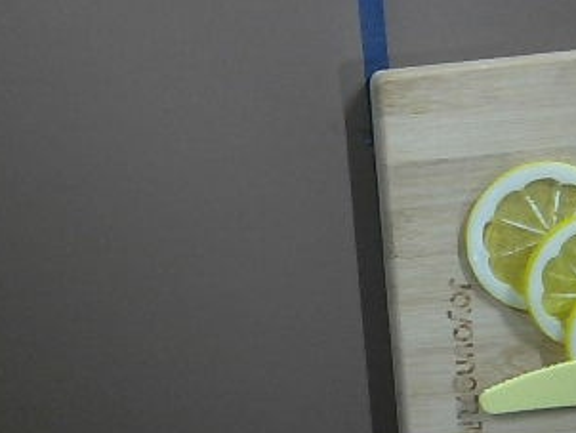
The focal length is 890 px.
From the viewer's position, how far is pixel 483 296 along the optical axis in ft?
1.169

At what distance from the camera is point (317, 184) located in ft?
1.184

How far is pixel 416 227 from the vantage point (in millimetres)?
352

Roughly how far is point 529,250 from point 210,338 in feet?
0.430

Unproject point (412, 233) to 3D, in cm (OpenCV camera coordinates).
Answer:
(4.8, 0.6, 35.2)

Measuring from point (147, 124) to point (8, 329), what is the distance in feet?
0.339

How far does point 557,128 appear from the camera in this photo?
34.5 cm

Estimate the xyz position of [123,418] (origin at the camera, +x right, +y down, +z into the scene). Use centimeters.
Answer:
(-6.9, 8.4, 37.3)

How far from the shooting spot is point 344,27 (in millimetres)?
351

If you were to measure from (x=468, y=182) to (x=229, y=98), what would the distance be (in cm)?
9.9

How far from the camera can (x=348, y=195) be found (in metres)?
0.362

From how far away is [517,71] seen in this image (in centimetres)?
34.2

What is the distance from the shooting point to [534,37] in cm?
35.4

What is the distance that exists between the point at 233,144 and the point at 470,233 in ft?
0.324

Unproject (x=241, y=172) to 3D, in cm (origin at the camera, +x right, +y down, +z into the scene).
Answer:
(-1.9, -1.8, 35.9)

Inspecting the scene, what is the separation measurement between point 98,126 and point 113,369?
10.1 centimetres

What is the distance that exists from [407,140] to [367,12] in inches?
2.10

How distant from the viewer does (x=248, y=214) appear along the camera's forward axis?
362 mm
